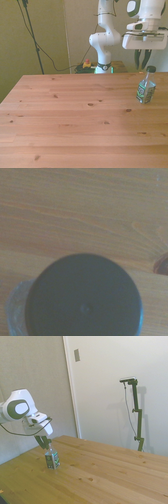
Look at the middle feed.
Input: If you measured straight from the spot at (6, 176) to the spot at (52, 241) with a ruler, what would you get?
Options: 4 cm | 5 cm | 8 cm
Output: 8 cm
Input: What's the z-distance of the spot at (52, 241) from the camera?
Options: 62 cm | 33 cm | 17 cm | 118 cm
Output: 33 cm
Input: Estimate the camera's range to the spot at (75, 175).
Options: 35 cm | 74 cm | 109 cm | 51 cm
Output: 35 cm
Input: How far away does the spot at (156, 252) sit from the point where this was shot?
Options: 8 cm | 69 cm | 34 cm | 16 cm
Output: 34 cm
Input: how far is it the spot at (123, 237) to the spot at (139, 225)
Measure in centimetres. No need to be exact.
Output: 2 cm.
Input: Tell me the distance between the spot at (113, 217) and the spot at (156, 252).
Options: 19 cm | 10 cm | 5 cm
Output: 5 cm
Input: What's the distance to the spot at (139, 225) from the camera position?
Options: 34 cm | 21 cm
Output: 34 cm
